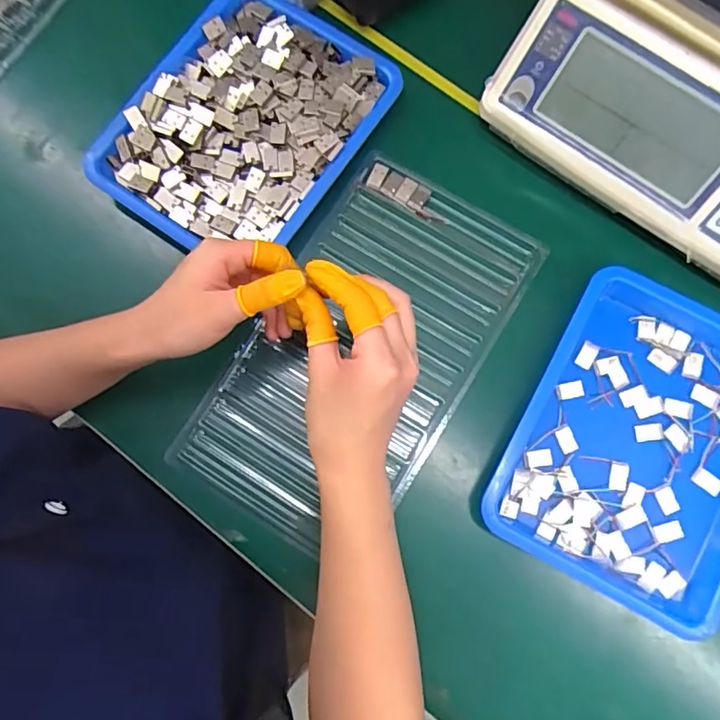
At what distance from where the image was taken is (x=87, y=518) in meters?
0.290

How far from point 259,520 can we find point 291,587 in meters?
0.053

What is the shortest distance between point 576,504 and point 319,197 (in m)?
0.305

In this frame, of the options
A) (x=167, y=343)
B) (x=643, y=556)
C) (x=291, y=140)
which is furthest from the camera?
(x=291, y=140)

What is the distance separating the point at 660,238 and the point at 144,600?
0.425 m

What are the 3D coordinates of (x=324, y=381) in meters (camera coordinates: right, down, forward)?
(-0.021, 0.013, 0.335)

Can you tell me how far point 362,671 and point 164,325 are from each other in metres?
0.246

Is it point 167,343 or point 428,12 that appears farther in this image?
point 428,12

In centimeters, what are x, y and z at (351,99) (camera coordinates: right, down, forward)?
(-0.7, -20.7, 43.7)

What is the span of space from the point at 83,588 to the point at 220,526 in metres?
0.154

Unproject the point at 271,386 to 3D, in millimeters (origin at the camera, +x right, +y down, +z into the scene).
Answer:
(-69, 21, 429)

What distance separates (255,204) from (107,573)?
0.942 feet

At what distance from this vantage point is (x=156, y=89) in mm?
444

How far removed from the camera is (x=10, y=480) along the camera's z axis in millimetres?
274

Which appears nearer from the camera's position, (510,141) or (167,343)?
(167,343)

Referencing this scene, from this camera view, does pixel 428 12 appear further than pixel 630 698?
Yes

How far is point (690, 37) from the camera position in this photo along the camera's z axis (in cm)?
35.7

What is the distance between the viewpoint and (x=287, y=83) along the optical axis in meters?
0.438

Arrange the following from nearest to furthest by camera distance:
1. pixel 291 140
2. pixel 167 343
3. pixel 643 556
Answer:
1. pixel 167 343
2. pixel 643 556
3. pixel 291 140

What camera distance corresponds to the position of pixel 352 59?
44.7 centimetres

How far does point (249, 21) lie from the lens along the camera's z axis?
46.1 centimetres

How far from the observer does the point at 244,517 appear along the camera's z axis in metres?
0.408

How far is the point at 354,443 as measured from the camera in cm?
32.5
